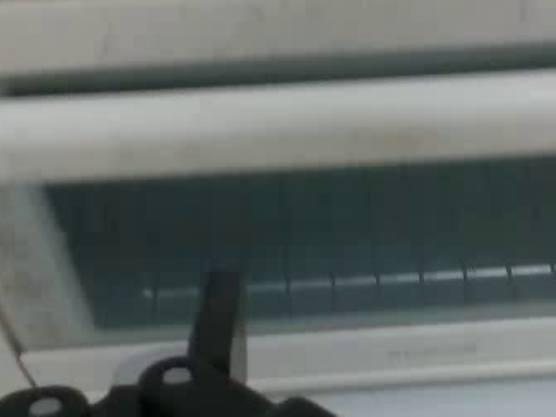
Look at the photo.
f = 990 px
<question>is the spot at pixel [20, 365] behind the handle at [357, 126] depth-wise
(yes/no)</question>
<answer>Yes.</answer>
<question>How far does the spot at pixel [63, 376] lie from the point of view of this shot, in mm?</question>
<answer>474 mm.</answer>
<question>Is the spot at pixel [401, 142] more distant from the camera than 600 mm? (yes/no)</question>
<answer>No.</answer>
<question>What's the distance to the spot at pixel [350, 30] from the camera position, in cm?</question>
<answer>30.3 cm.</answer>
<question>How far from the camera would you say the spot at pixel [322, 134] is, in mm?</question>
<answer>278 mm.</answer>
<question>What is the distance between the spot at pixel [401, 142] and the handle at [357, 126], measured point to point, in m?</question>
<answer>0.014 m.</answer>
